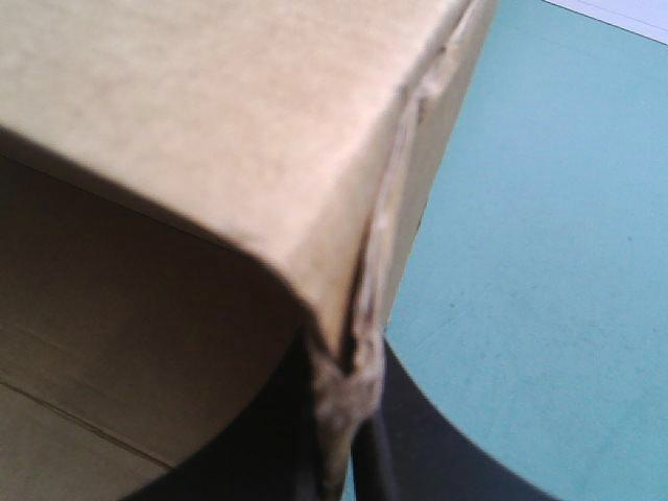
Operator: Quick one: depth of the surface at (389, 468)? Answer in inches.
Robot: Roughly 2.6 inches
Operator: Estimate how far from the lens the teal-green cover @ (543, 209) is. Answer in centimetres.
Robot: Roughly 30.6 centimetres
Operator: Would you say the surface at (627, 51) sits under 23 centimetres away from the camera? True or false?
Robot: False
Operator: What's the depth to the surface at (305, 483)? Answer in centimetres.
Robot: Roughly 6.2 centimetres
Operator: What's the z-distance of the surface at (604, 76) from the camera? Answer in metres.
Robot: Roughly 0.384 metres
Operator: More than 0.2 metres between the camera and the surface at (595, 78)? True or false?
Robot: True
